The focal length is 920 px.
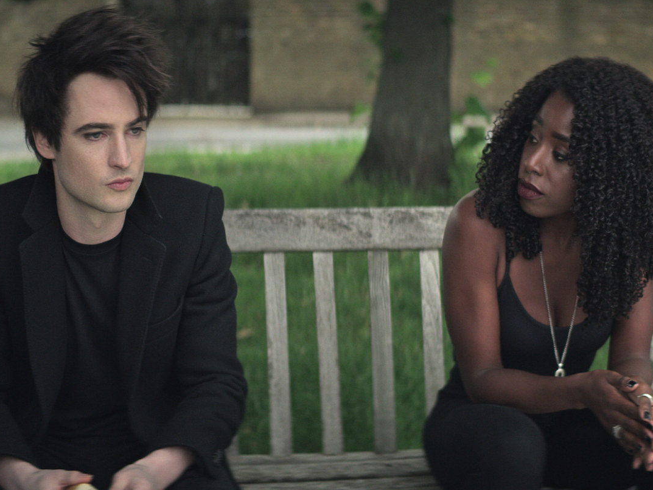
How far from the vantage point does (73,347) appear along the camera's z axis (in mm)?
2251

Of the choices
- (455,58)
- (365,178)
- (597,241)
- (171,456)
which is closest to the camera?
(171,456)

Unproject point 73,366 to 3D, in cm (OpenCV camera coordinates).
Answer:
(-62, 30, 225)

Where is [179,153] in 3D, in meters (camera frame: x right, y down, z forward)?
(-1.61, -1.01, 10.17)

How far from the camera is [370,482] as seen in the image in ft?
8.86

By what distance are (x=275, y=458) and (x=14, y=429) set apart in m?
0.99

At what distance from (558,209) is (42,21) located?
64.5 feet

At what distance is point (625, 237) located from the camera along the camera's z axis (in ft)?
8.23

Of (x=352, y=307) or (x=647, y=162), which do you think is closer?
(x=647, y=162)

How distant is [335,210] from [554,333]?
2.65ft

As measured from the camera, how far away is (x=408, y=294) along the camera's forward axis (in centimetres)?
476

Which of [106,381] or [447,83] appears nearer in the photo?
[106,381]

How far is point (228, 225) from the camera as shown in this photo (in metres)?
2.93

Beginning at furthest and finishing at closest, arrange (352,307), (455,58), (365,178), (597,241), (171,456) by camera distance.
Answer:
1. (455,58)
2. (365,178)
3. (352,307)
4. (597,241)
5. (171,456)

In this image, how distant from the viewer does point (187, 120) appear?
759 inches

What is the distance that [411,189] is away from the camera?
611 centimetres

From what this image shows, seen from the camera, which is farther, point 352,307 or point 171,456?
point 352,307

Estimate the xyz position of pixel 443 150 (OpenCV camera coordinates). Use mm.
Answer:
(847, -685, 6676)

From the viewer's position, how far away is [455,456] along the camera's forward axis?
2.38 metres

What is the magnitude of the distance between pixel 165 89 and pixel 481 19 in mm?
18569

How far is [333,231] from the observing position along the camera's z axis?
9.68 ft

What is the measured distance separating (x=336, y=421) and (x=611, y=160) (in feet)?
3.93

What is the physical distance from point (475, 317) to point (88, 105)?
114cm
